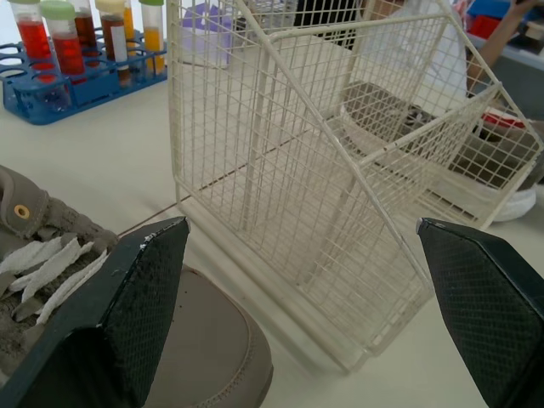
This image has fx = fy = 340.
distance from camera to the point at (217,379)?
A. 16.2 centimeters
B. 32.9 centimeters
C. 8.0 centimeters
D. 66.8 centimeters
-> A.
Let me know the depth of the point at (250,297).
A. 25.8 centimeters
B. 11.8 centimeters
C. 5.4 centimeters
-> A.
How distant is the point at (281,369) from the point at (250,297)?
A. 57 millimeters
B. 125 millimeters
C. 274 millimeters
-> A.
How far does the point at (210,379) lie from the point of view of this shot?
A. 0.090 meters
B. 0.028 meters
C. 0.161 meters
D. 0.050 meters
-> C.
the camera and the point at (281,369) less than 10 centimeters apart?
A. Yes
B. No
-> B.
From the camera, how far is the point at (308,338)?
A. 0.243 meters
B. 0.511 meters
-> A.
